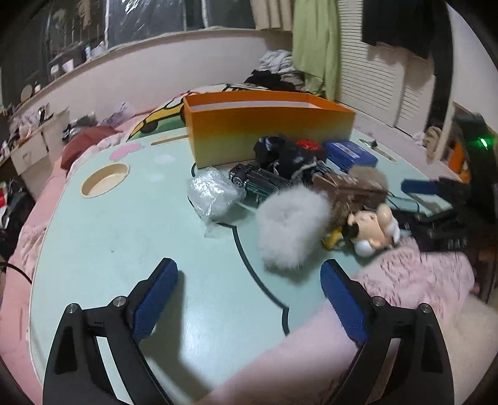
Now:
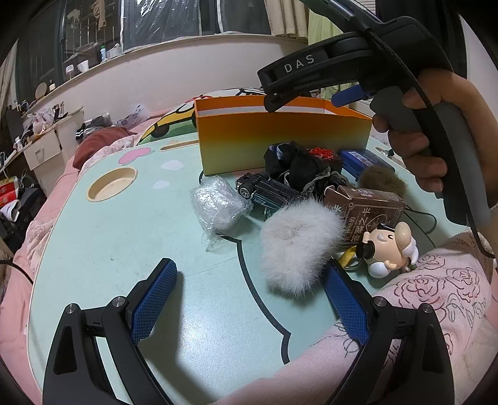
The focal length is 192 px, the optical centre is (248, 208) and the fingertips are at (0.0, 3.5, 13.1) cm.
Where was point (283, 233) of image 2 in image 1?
[276, 215]
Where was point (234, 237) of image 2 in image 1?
[230, 223]
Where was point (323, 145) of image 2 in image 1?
[308, 137]
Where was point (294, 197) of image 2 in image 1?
[284, 184]
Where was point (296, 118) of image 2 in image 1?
[283, 112]
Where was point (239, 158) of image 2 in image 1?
[230, 150]
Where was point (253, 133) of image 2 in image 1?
[243, 127]
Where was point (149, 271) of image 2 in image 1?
[149, 267]
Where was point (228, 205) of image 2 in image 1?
[224, 193]
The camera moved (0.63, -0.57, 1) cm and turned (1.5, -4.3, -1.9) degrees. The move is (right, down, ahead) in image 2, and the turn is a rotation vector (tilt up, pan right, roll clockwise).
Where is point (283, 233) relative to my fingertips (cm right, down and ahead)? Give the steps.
Match in image 1: (276, 215)
Lens distortion: small
Corrected for the turn = (276, 215) rotated by (-1.5, 4.3, 1.9) degrees = (291, 221)
Parallax in y = 221 - 233 = -12 px
Pixels from centre = 221 - 208 = 13 px
Depth = (focal length * move down - pixels from centre * move ahead) / parallax = (192 * (-0.57) - 13 * 1) / (-12) = (-109.44 - 13) / (-12) = -122.44 / (-12) = 10.2 cm
Right of the camera = (x - centre x) * depth / focal length = (283 - 248) * 10.2 / 192 = 1.9 cm
Down from the camera = (y - centre y) * depth / focal length = (233 - 208) * 10.2 / 192 = 1.3 cm
From the fingertips = (right, down, depth) - fingertips = (1.9, 1.3, 10.2) - (0.0, 3.5, 13.1) = (1.9, -2.2, -2.9) cm
Between the fingers? no
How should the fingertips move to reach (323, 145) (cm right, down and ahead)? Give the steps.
Match in image 1: (308, 137)
Lens distortion: small
Corrected for the turn = (308, 137) rotated by (-1.5, 4.3, 1.9) degrees = (326, 143)
Parallax in x = 326 - 323 = 3 px, too small to triangulate
Estimated depth ~ 21.0 cm
Right of the camera ~ 9.1 cm
Down from the camera ~ -7.5 cm
From the fingertips = (right, down, depth) - fingertips = (9.1, -7.5, 21.0) - (0.0, 3.5, 13.1) = (9.1, -11.0, 7.9) cm
Between the fingers? no
